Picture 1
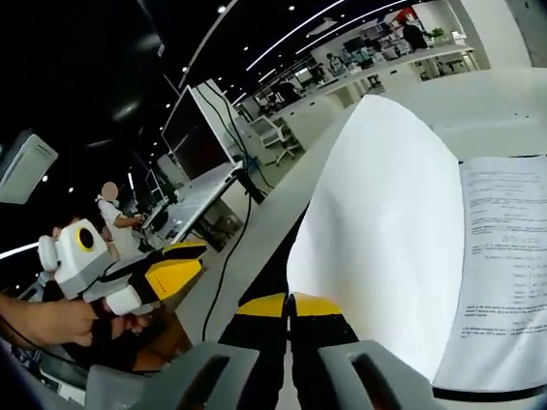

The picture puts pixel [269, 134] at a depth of 3.12 m.
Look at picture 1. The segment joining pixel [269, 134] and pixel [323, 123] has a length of 0.99 m.
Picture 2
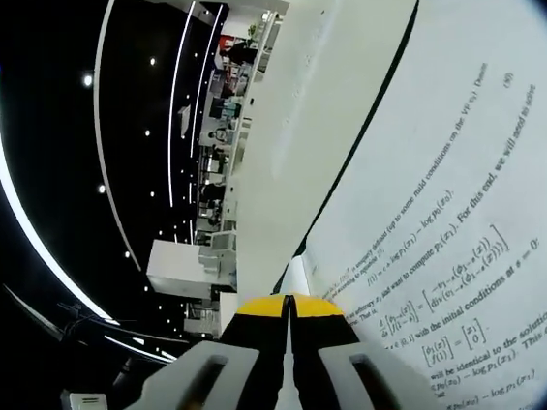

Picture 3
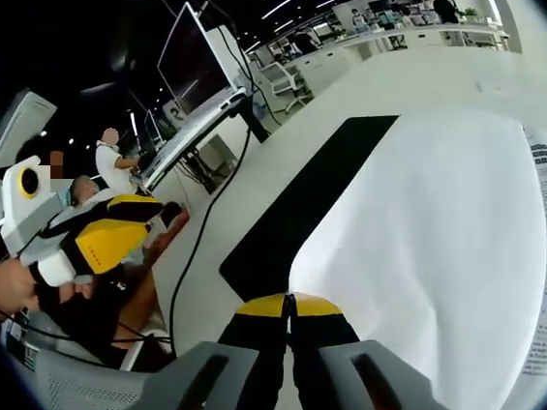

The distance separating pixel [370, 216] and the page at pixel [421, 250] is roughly 0.06 m.
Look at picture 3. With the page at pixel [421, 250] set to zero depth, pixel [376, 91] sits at 0.24 m.
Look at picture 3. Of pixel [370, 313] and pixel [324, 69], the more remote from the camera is pixel [324, 69].
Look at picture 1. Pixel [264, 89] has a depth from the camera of 4.96 m.
